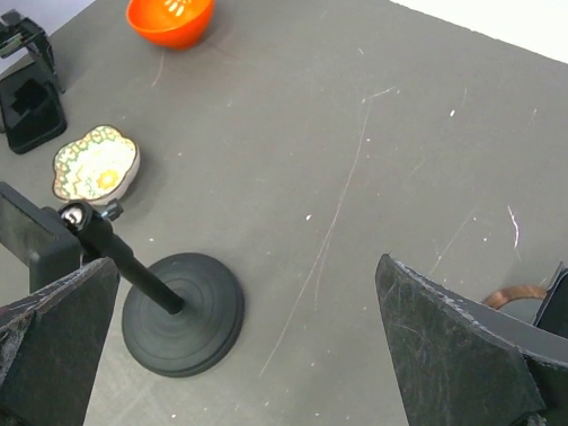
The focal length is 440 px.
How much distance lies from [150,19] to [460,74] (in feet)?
1.28

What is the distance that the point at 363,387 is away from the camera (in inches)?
13.73

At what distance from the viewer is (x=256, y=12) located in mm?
590

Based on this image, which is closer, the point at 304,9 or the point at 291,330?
the point at 291,330

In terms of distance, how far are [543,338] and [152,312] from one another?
1.138ft

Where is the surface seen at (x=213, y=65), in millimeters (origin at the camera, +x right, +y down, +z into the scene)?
(-90, -186, 553)

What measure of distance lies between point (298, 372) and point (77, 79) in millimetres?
483

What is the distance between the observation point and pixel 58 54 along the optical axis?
0.62 meters

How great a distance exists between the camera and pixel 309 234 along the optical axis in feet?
1.37

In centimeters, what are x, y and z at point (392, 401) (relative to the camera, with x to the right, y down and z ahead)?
(8.2, 14.3, 34.1)

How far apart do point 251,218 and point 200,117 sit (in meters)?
0.15

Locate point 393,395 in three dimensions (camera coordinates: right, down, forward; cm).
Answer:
(8.4, 13.9, 34.3)

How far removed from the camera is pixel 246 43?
564 mm

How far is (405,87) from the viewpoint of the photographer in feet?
1.60

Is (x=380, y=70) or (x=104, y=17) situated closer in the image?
(x=380, y=70)

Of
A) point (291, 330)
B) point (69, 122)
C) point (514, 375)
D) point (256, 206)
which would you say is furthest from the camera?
point (69, 122)

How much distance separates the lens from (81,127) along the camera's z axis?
1.759 ft

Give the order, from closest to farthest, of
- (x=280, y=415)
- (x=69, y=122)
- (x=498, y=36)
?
(x=280, y=415) → (x=498, y=36) → (x=69, y=122)

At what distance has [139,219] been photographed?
45.7 cm

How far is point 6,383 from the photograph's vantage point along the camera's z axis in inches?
3.14

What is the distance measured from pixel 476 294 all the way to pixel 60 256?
315 millimetres

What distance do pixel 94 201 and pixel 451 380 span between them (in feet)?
1.33

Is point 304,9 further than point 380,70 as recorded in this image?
Yes
